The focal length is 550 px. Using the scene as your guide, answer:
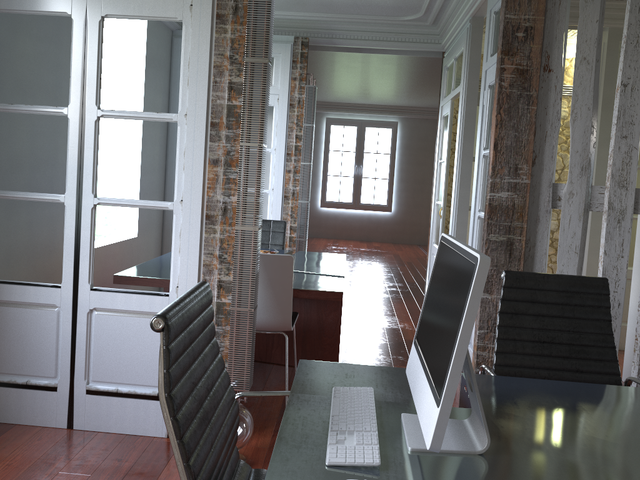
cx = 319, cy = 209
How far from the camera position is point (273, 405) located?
10.7 ft

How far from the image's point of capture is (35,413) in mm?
2806

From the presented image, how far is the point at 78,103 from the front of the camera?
2708mm

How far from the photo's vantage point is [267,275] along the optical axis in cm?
305

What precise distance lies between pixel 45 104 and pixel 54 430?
1.63 metres

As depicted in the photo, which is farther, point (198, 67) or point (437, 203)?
point (437, 203)

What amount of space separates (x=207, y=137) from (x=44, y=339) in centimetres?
132

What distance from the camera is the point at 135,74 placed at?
2.70 metres

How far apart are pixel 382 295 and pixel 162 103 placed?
14.5ft

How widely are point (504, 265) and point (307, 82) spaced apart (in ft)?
25.4

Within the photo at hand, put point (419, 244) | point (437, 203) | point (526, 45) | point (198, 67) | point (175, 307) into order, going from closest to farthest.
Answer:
point (175, 307) → point (526, 45) → point (198, 67) → point (437, 203) → point (419, 244)

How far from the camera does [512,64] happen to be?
2.47m

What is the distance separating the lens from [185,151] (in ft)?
8.79

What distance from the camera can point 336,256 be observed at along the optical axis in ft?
16.1

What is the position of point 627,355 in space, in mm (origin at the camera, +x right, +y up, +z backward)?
(2242, -1068, -4040)

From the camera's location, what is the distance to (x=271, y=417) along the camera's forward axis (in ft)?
10.1

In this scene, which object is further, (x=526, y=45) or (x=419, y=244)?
(x=419, y=244)

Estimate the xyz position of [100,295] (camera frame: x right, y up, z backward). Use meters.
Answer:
(-1.09, -0.43, -2.75)

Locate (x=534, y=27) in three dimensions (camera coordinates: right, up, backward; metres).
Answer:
(0.95, 0.80, -2.45)

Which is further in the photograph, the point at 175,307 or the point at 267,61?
the point at 267,61

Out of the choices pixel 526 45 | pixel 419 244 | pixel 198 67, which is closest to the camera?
pixel 526 45

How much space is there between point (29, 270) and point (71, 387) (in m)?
0.63

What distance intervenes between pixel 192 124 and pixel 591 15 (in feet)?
6.23
